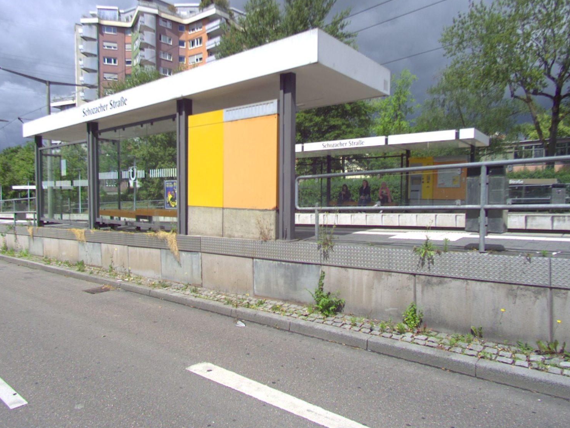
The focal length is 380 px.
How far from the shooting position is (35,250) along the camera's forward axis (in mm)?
11147

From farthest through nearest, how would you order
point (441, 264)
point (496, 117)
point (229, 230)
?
point (496, 117) → point (229, 230) → point (441, 264)

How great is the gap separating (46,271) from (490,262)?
31.1 feet

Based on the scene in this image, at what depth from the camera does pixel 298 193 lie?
5.30 m

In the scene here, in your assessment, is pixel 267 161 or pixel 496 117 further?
pixel 496 117

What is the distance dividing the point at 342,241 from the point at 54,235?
875 centimetres

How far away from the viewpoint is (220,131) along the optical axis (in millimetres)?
6117

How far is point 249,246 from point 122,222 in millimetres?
3958

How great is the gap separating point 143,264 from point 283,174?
3.86 m

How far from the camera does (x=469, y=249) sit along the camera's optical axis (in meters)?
4.06

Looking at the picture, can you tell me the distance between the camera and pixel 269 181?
5.54 meters

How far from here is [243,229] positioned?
5915 millimetres

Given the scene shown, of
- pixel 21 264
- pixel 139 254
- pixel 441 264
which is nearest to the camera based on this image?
pixel 441 264

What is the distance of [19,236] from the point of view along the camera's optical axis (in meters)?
12.0

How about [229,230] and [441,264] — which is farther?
[229,230]

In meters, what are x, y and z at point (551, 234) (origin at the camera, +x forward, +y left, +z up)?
(5.13, -3.36, -0.25)

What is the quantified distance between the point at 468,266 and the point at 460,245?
0.33 meters

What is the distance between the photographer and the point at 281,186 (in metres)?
5.44

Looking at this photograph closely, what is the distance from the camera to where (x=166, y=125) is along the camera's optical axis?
374 inches

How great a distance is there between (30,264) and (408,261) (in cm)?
991

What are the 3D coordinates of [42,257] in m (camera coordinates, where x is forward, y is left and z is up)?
(10.78, 7.13, -1.24)

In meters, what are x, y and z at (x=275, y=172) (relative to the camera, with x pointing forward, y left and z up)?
(5.47, 0.14, 0.58)
